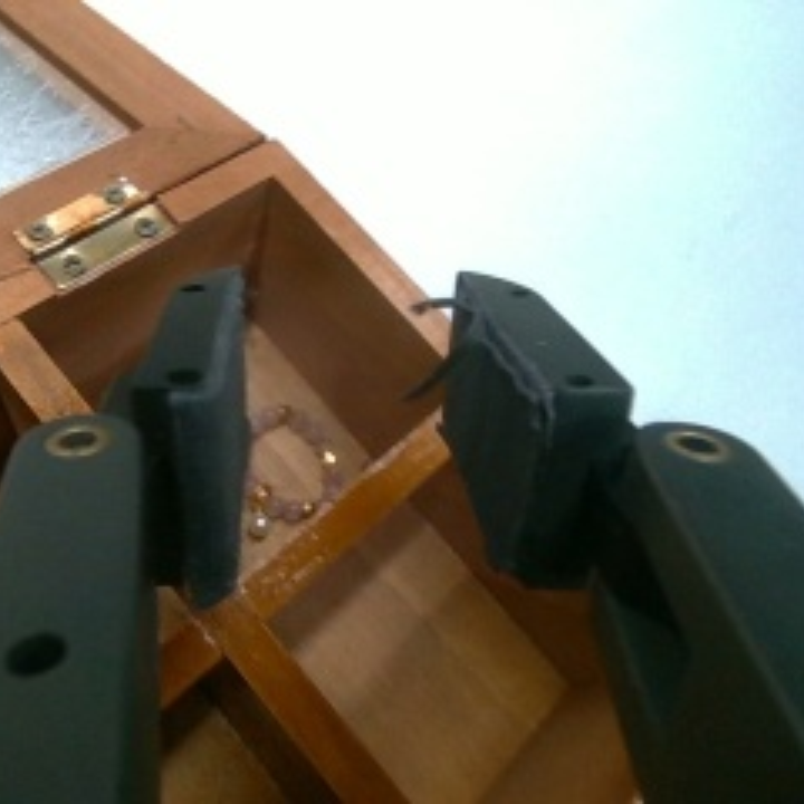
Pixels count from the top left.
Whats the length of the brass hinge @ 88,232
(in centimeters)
2.4 centimeters
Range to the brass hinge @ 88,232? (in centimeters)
13.0 centimeters
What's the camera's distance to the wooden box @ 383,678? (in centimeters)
15.5 centimeters
